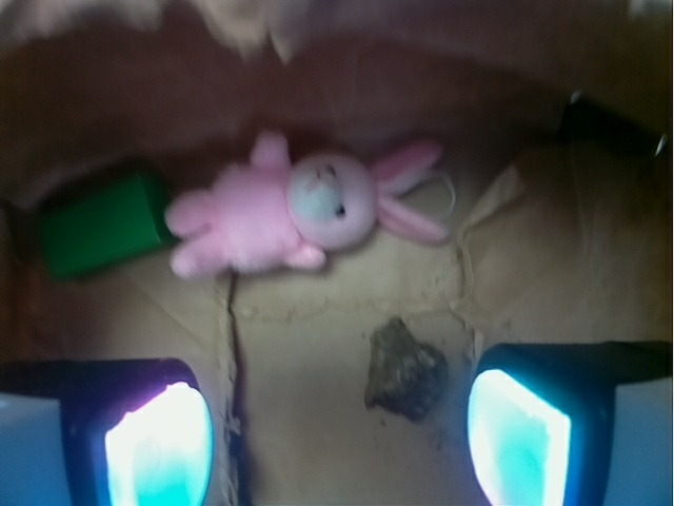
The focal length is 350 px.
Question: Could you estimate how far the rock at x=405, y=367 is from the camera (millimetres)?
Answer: 127 millimetres or so.

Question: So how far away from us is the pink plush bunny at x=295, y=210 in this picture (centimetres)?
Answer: Roughly 12.4 centimetres.

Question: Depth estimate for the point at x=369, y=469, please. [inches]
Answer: It's about 6.1 inches away.

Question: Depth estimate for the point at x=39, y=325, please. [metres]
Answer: Close to 0.168 metres.

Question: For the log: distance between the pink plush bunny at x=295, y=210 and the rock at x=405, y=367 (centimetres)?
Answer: I get 7.0 centimetres.

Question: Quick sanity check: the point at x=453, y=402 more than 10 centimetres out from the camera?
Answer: yes

